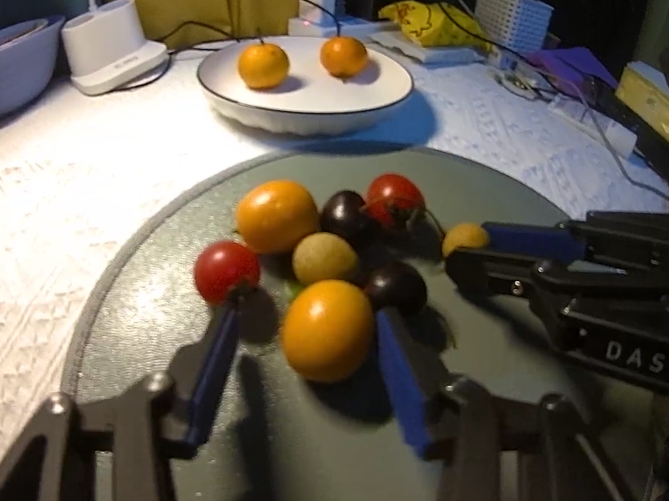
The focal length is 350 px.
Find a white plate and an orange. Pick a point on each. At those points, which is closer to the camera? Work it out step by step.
White plate: pixel (311, 102), depth ~ 26.3 cm
Orange: pixel (327, 331), depth ~ 10.8 cm
Comparison: 10.8 < 26.3
Answer: orange
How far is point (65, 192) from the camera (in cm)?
18.5
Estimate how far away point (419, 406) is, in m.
0.068
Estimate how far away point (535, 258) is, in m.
0.112
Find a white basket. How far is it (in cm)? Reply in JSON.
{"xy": [517, 23], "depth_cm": 36.6}
